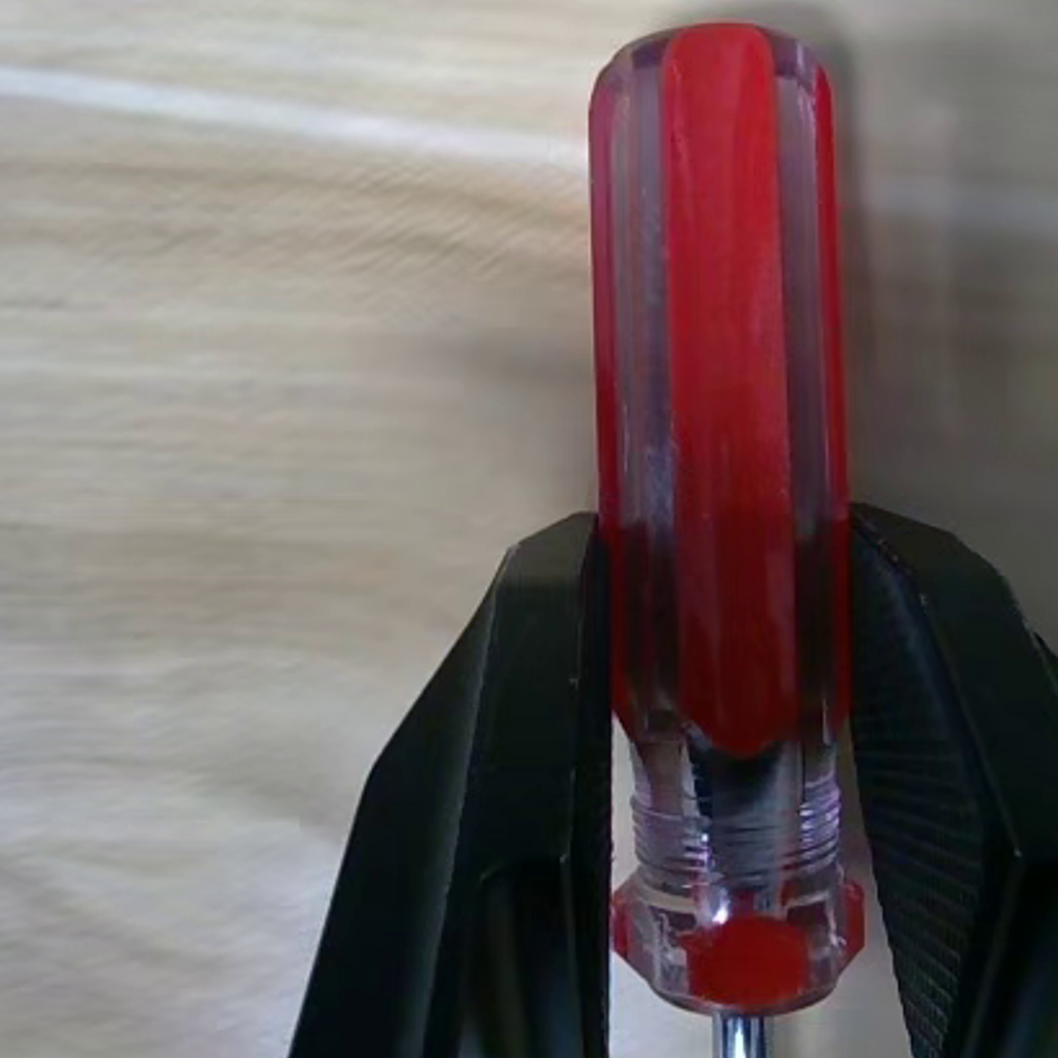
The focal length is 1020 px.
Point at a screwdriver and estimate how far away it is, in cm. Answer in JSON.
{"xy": [723, 532], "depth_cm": 8.5}
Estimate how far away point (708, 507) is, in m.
0.09
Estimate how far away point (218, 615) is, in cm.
10.9
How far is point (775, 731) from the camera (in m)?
0.09
